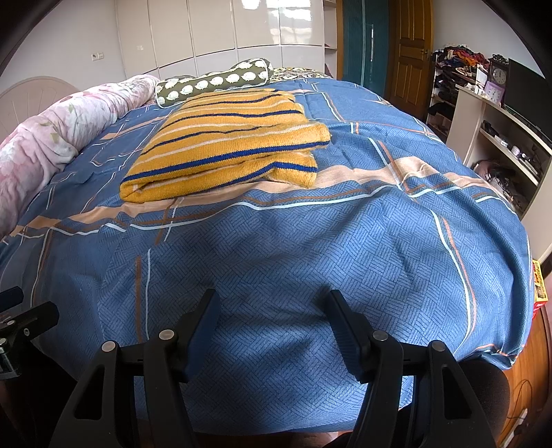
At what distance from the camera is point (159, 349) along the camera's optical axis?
6.0 centimetres

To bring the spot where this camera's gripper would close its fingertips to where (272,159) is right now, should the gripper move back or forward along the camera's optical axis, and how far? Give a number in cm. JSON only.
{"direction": "forward", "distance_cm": 3.7}

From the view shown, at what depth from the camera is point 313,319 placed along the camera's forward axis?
108 mm

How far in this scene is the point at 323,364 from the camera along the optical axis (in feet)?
0.306

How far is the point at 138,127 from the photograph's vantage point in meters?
0.440

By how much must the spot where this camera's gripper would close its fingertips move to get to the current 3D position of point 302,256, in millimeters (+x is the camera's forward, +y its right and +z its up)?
(2, 18, 25)

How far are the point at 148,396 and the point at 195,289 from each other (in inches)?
3.43

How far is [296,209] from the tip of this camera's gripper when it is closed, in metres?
0.069

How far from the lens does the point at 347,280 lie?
0.119m

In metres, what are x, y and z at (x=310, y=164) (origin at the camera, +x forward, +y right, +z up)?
(0.172, 0.033, 0.062)

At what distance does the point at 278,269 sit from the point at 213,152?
11.3cm

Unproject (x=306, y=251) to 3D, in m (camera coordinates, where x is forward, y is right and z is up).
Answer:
(0.133, 0.022, -0.009)

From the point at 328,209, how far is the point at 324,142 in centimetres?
6.3

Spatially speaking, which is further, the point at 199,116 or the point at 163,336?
the point at 199,116

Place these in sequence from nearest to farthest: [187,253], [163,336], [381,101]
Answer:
[163,336] → [187,253] → [381,101]

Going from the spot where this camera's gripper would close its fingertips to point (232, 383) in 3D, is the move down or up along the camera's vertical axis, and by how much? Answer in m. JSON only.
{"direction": "down", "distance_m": 0.042}

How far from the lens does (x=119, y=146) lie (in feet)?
1.170

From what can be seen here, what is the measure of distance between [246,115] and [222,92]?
102 mm

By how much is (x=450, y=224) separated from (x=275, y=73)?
1073 mm

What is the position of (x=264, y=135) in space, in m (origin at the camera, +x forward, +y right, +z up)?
(0.167, -0.007, 0.087)

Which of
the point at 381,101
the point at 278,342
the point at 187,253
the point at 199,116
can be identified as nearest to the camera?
the point at 278,342

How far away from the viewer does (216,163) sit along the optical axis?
0.554 ft

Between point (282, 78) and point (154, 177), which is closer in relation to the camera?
point (154, 177)

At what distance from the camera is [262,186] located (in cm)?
17.6

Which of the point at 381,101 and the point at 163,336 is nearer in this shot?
the point at 163,336

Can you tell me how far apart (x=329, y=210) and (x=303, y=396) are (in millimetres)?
128

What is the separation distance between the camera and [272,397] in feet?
0.287
